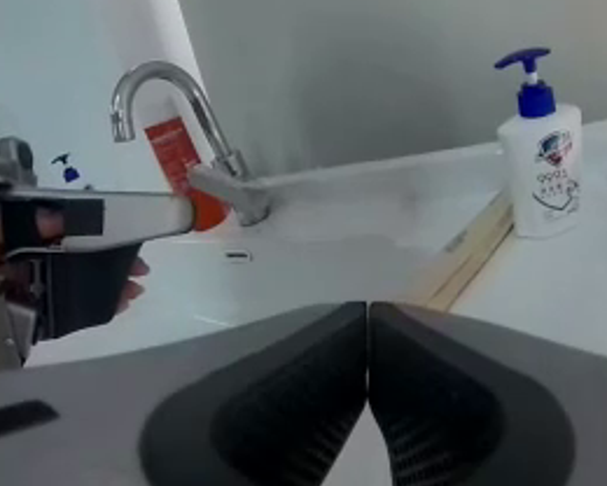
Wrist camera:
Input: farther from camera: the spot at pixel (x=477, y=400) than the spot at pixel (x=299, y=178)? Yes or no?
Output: No
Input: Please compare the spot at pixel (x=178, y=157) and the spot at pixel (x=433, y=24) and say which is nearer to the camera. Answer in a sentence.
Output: Of the spot at pixel (x=178, y=157) and the spot at pixel (x=433, y=24), the shallower in depth is the spot at pixel (x=433, y=24).
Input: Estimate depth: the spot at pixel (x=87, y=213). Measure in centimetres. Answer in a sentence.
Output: The photo places the spot at pixel (x=87, y=213) at a depth of 18.3 centimetres.
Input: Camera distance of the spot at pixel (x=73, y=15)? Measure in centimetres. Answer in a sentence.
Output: The photo places the spot at pixel (x=73, y=15) at a depth of 61.0 centimetres.
